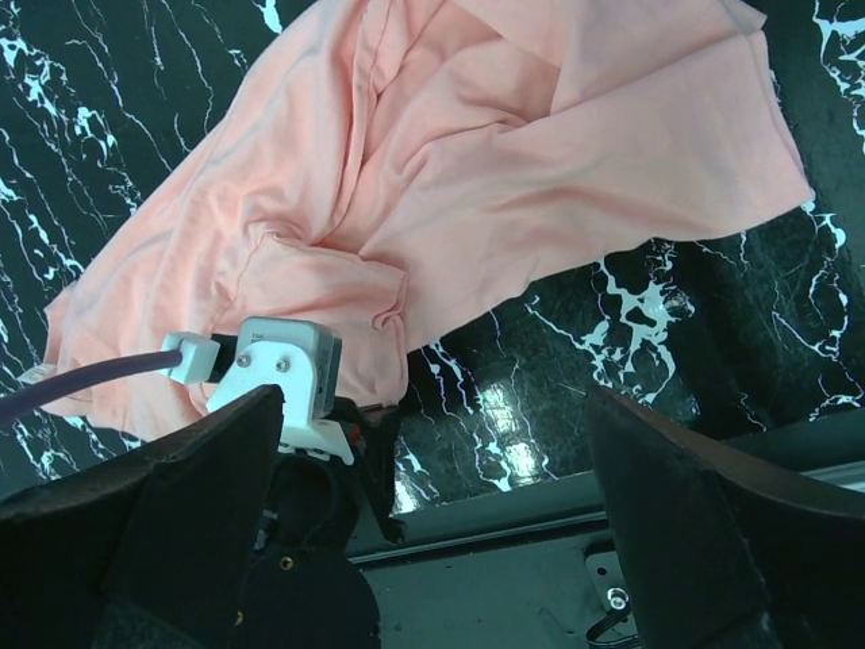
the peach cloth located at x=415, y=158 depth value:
32.5 cm
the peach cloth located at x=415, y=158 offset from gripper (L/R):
left by 1.1 cm
